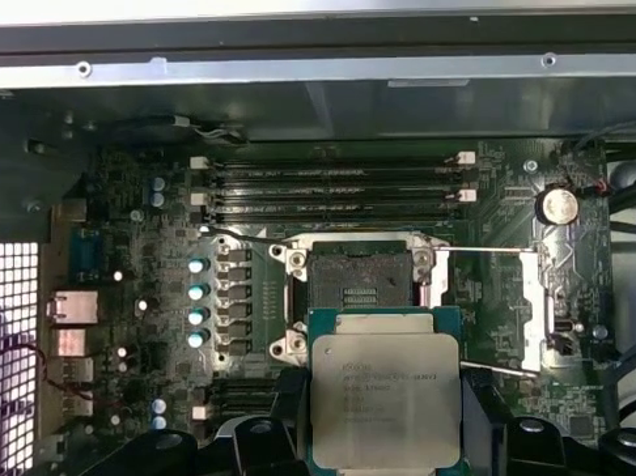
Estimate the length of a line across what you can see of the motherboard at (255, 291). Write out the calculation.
Actual size ≈ 30.1 cm
Edge pixels: (56, 292), (611, 290)
Size in pixels = √((611 - 56)² + (292 - 290)²) = 555 px
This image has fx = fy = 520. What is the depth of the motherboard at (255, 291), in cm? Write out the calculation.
Depth = focal length × actual size / size in pixels = 520 × 30.1 / 555 = 28.2 cm
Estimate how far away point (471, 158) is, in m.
0.282
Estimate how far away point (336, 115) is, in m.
0.246
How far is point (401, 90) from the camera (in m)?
0.206
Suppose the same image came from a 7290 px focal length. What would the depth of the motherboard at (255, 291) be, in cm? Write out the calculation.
Depth = focal length × actual size / size in pixels = 7290 × 30.1 / 555 = 395.4 cm
